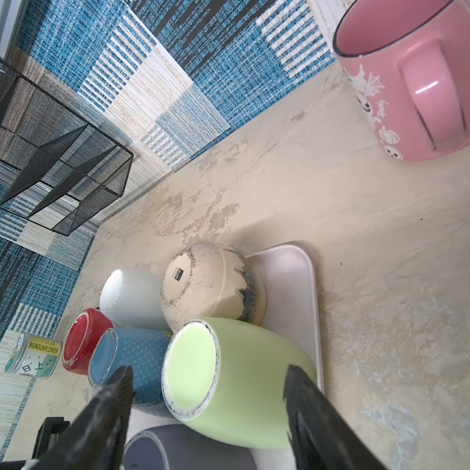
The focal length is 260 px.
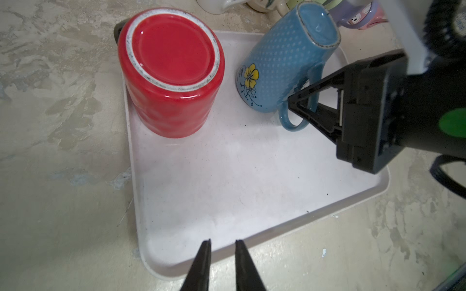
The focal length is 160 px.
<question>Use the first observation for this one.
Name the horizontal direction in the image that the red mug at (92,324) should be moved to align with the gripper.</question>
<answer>Right</answer>
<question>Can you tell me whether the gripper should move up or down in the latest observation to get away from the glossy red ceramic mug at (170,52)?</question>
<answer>Down</answer>
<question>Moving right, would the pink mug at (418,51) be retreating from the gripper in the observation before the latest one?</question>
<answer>Yes</answer>
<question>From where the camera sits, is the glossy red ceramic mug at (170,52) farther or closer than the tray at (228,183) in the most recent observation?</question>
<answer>Closer</answer>
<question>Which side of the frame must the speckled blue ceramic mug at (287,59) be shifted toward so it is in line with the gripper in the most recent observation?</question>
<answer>Left</answer>
